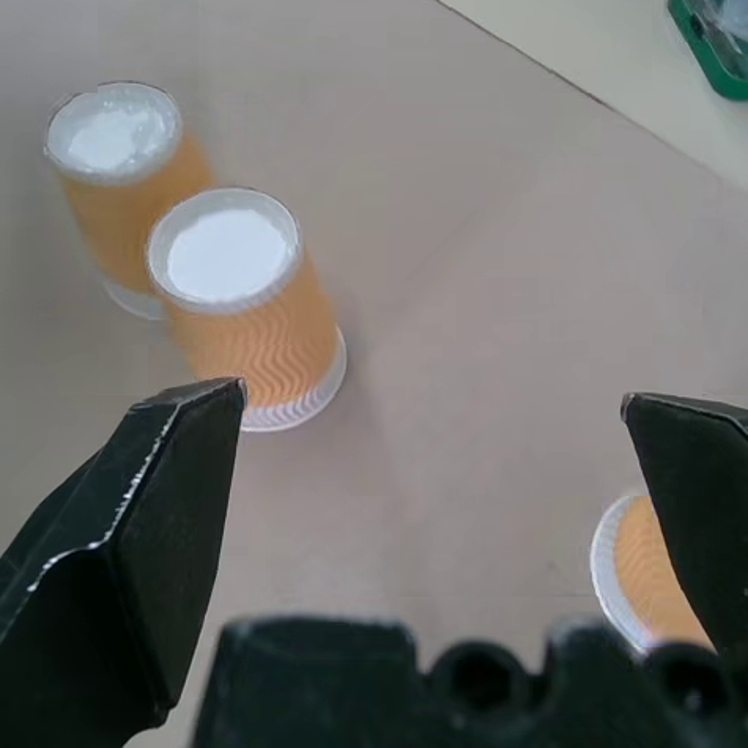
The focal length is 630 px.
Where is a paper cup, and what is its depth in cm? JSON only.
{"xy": [122, 150], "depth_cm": 23.5}
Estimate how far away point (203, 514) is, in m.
0.080
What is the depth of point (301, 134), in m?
0.356
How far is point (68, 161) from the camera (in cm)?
23.2
